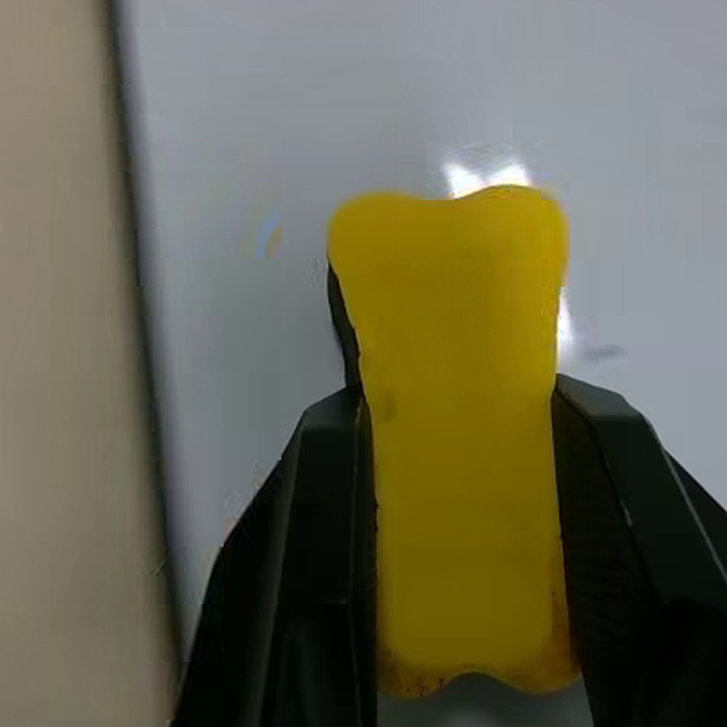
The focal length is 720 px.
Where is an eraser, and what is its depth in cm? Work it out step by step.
Location: (451, 273)
Opposite edges: (447, 198), (461, 674)
Apparent size = sqrt((461 - 447)^2 + (674 - 198)^2) = 476 px
Real size: about 6.0 cm
Depth = focal length * real size / apparent size = 720 * 6.0 / 476 = 9.1 cm
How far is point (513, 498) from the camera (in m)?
0.09
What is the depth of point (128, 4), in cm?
12.6
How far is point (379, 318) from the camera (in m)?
0.09
